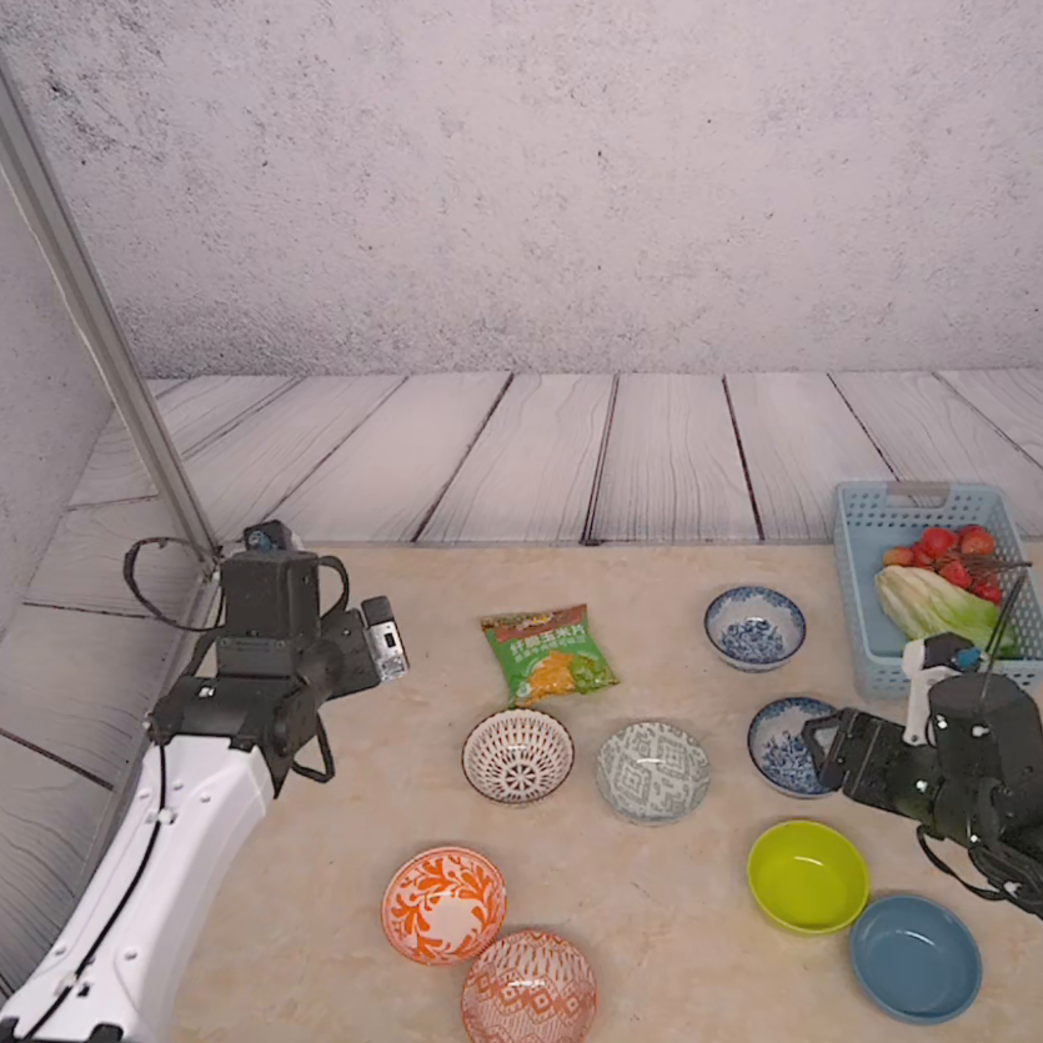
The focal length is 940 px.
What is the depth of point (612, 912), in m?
0.920
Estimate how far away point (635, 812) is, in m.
0.972
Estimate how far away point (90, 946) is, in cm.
44.5
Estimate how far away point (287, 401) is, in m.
1.114
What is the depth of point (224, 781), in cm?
52.5
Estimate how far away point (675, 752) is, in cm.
99.7
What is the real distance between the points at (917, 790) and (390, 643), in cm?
42.3
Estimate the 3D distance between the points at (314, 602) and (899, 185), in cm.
69.5
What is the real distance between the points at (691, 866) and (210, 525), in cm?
77.4
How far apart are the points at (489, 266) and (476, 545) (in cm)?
39.0
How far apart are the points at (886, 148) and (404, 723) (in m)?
0.775
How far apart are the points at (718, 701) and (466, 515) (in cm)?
41.9
